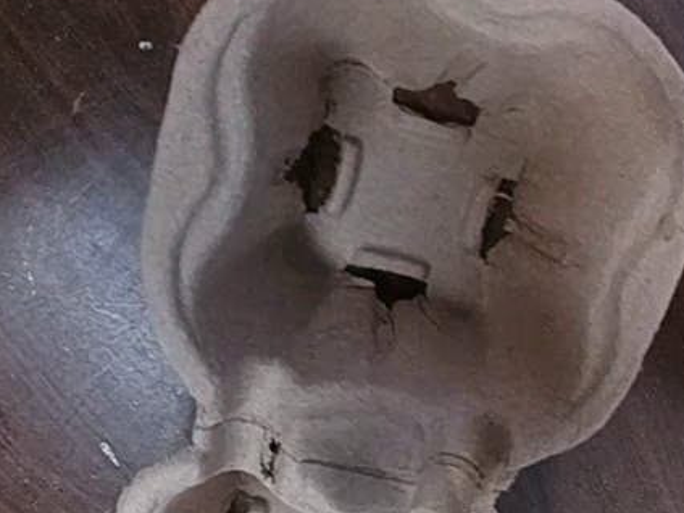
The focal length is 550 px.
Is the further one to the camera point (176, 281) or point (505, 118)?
point (505, 118)

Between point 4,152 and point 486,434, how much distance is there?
0.150 meters

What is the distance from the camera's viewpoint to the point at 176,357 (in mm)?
105

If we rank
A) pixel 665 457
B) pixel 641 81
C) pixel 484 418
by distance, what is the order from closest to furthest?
pixel 641 81
pixel 484 418
pixel 665 457

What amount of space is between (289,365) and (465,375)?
0.135 feet

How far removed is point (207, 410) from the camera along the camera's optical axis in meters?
0.109

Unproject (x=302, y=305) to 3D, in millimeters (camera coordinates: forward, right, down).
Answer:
(133, -10, 12)

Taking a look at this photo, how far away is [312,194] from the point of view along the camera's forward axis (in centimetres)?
13.8

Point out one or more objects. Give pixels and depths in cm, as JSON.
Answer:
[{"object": "single cup carrier", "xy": [428, 194], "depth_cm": 13.7}]

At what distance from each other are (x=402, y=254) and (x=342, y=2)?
2.63 inches

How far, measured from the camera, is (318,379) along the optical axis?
0.366 feet

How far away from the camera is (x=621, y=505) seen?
16.6 centimetres

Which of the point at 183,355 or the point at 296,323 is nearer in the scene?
the point at 183,355

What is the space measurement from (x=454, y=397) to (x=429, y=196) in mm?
51

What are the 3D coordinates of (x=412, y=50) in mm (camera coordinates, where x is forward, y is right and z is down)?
(109, 15, -43)

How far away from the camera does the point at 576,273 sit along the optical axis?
10.8 centimetres

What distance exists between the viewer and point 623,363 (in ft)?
0.335

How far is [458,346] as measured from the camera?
134mm
